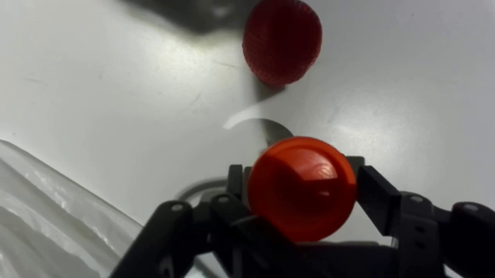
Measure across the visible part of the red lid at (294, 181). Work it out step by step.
Physical size ≈ 5.0 cm
Edges: (260, 156), (346, 218)
Apparent size = √((346 - 260)² + (218 - 156)²) = 106 px
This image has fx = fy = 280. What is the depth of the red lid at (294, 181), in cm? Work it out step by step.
Distance = focal length · physical size / apparent size = 280 · 5.0 / 106 = 13.2 cm
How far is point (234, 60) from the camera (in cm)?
18.0
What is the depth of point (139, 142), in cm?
19.0
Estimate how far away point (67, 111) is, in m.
0.190
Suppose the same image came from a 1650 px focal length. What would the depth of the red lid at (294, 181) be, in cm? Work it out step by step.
Distance = focal length · physical size / apparent size = 1650 · 5.0 / 106 = 77.8 cm
